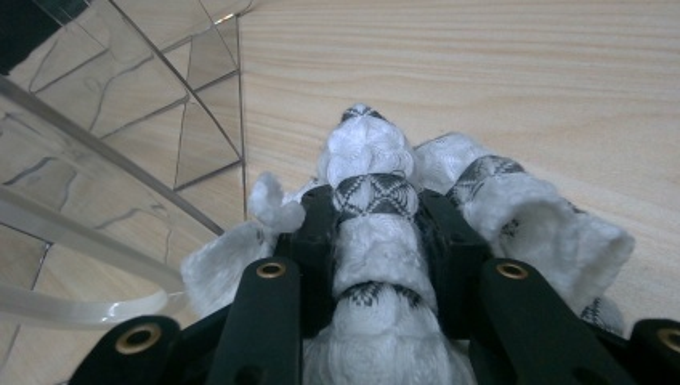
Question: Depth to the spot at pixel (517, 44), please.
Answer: 15.8cm

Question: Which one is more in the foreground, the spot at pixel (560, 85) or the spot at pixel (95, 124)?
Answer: the spot at pixel (560, 85)

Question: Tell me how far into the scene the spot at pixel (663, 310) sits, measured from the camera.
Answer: 9.0cm

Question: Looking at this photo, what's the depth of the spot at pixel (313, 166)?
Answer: 15.8cm

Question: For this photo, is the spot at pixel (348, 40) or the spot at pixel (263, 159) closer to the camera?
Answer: the spot at pixel (263, 159)

